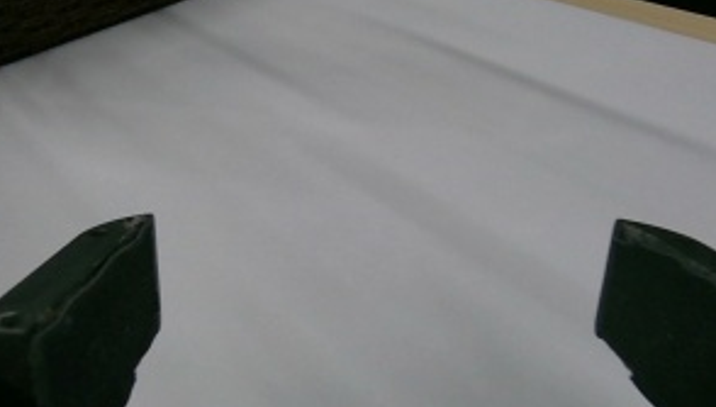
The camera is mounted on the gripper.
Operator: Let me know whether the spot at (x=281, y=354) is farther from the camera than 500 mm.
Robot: no
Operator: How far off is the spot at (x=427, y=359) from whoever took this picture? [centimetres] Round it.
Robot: 20 cm
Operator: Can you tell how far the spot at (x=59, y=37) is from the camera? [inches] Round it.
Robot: 15 in
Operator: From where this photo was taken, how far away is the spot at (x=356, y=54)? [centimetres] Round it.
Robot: 38 cm
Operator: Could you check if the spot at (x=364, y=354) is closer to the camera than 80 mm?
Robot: no
